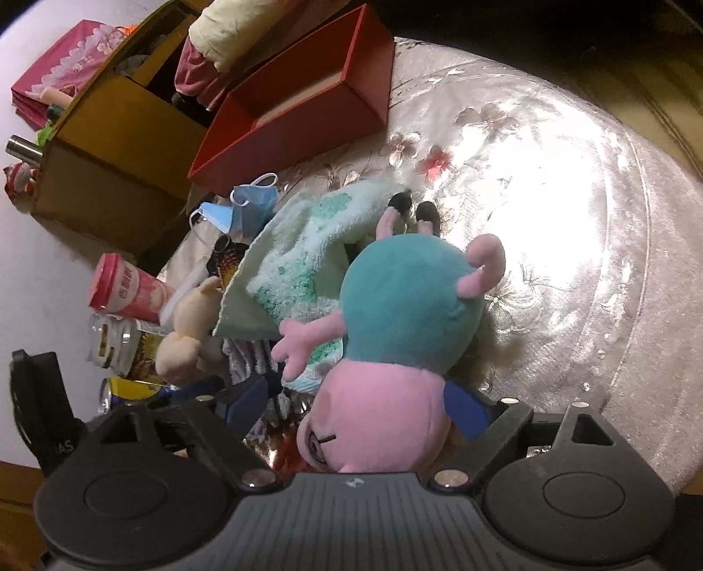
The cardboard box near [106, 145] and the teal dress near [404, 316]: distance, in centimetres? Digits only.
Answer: 96.2
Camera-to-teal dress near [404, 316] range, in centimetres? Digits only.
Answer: 14.8
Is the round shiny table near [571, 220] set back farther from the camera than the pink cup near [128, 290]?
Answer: no
